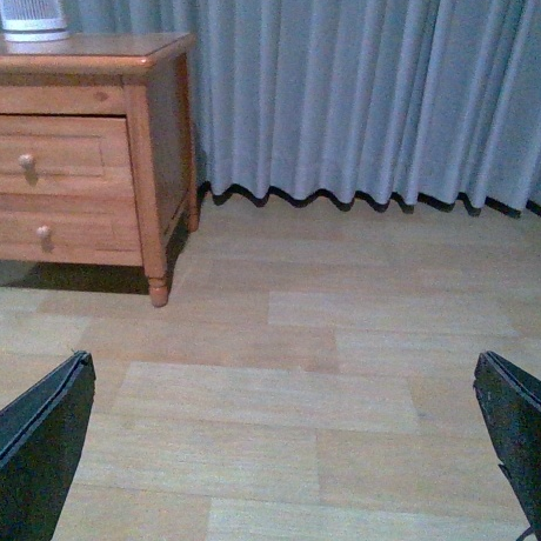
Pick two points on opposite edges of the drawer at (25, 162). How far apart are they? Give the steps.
Actual span ≈ 14.0 cm
Endpoints: (25, 192), (27, 115)
Span in the image = sqrt((27 - 25)^2 + (192 - 115)^2) = 77 px
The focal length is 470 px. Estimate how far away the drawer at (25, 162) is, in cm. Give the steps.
Depth = focal length * actual span / span in the image = 470 * 14.0 / 77 = 85.5 cm
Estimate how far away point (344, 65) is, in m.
1.102
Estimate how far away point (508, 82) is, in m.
1.015
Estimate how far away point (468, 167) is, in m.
1.192
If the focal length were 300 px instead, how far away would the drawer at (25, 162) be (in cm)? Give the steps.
Depth = focal length * actual span / span in the image = 300 * 14.0 / 77 = 54.5 cm
